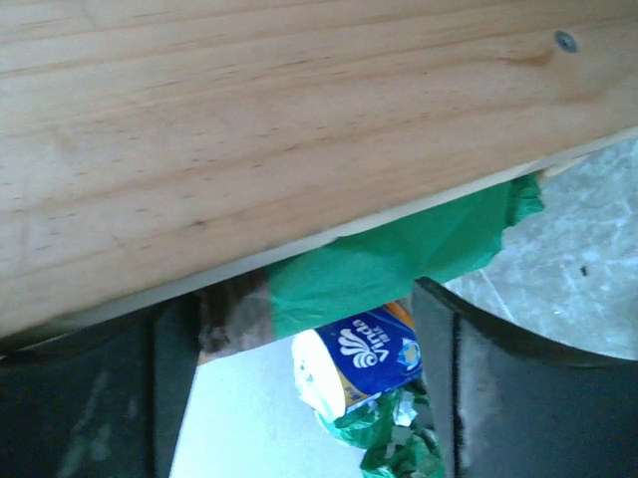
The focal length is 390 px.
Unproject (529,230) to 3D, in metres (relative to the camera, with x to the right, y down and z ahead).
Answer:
(0.128, -0.004, 0.246)

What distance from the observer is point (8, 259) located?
75mm

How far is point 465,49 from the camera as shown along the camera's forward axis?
12.6cm

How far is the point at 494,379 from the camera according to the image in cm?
6.7

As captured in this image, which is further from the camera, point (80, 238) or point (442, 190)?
point (442, 190)

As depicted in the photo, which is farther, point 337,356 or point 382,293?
point 337,356

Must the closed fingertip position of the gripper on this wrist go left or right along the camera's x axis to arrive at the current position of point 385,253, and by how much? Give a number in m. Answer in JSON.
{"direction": "right", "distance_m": 0.022}

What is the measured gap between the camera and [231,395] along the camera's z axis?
778 millimetres

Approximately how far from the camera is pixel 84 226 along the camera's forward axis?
0.080 m

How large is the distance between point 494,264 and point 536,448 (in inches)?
9.45

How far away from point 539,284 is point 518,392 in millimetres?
223

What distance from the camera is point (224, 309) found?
11.7cm

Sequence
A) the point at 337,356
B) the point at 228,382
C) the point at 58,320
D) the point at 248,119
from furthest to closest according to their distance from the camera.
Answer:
the point at 228,382
the point at 337,356
the point at 248,119
the point at 58,320

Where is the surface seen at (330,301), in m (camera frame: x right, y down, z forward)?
(0.001, 0.021, 0.130)

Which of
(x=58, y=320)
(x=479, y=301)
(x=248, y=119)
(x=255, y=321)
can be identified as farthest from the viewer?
(x=479, y=301)

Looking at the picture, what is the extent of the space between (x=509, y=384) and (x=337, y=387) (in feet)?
1.147

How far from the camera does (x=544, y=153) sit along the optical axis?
118 millimetres

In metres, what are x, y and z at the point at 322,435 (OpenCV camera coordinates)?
(-0.008, 0.406, 0.792)

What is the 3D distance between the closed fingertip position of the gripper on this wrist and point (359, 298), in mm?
21

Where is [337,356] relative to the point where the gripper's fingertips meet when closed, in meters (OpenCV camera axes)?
(0.014, 0.101, 0.236)

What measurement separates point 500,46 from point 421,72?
3.5 centimetres

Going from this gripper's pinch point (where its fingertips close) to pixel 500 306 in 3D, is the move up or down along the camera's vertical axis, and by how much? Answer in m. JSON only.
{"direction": "down", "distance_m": 0.036}

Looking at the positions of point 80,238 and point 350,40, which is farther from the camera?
point 350,40

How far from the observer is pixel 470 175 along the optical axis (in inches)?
4.26

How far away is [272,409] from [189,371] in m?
0.756

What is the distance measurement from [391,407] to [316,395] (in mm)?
84

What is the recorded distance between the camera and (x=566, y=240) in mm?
225
